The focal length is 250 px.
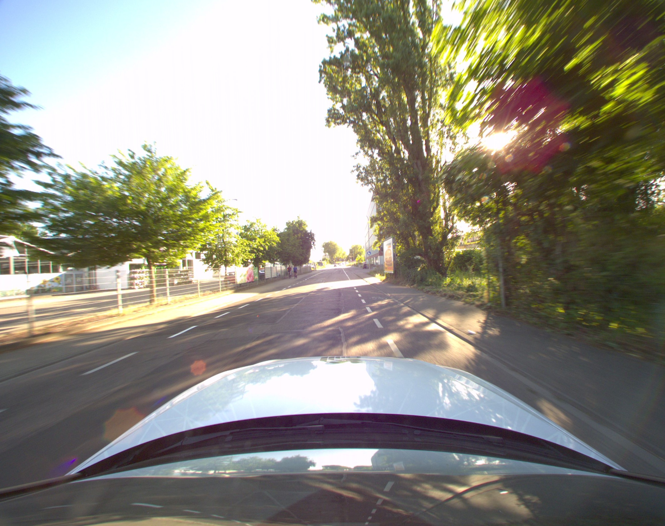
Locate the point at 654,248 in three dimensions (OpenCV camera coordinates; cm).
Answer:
(492, -19, 386)

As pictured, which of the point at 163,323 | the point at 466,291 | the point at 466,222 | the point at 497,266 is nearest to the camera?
the point at 497,266

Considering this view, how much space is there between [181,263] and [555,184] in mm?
15536

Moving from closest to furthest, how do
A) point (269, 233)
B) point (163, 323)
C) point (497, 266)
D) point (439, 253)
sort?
point (497, 266) < point (163, 323) < point (439, 253) < point (269, 233)

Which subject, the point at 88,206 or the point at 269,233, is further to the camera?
the point at 269,233

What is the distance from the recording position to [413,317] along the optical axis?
282 inches

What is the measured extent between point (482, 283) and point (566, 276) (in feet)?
9.32

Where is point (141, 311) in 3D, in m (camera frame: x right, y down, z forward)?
(-7.76, 1.96, 9.88)

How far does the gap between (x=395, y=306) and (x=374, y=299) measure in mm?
1907

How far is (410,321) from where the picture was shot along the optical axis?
6.67m

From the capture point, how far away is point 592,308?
4374mm

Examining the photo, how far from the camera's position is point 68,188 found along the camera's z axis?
29.2ft

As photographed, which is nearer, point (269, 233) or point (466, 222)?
point (466, 222)

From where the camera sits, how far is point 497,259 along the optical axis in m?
6.69

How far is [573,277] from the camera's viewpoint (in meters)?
4.59

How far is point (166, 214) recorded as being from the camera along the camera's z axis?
10.2m

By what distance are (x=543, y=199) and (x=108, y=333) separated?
11.5 m

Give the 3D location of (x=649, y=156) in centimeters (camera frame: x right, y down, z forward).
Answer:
(463, -154, 368)

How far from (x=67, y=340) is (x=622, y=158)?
41.0 ft

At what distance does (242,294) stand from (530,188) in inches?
636

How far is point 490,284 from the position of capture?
287 inches

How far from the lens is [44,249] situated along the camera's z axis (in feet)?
27.1

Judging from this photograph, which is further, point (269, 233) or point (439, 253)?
point (269, 233)
